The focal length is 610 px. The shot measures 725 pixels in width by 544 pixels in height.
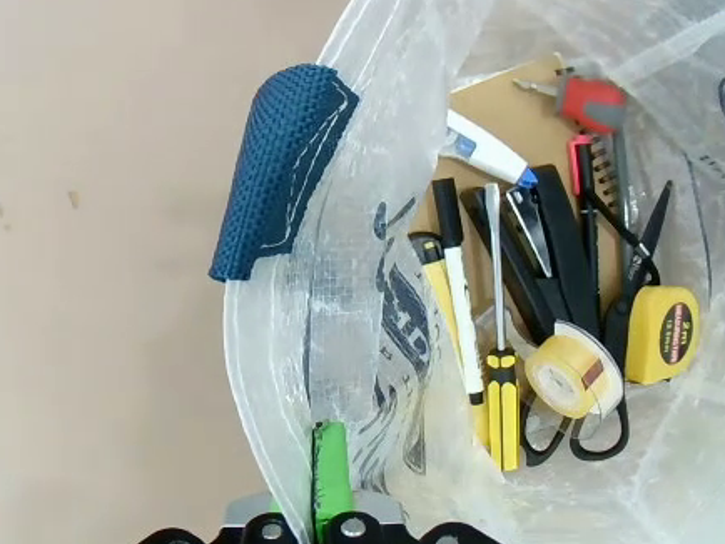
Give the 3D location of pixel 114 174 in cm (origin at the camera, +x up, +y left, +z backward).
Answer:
(6.5, 15.8, -36.4)

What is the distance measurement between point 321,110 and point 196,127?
275 mm

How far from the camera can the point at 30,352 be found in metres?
0.371

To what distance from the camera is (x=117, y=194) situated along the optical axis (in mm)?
365

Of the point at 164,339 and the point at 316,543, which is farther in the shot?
the point at 164,339

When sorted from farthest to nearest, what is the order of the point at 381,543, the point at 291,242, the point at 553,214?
the point at 553,214 → the point at 291,242 → the point at 381,543

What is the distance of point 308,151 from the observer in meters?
0.116

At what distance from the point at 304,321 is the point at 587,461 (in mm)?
313

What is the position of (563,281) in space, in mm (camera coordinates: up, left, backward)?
(-4, -120, -350)

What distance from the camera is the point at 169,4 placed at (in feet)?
1.168

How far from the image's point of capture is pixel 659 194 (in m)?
0.374

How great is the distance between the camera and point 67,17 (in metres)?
0.352

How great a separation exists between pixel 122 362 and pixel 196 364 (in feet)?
0.167

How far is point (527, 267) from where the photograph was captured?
0.351 metres

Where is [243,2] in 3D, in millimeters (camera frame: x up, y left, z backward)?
(174, 75, -359)

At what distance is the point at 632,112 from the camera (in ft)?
1.195

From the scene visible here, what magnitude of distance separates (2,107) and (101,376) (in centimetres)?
19.9

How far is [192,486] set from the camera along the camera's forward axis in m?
0.385

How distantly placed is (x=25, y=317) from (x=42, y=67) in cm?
17.2

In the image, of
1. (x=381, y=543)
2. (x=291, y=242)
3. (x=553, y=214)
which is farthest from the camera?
(x=553, y=214)

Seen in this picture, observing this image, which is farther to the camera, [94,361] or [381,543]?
[94,361]

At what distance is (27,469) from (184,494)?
12.3 centimetres
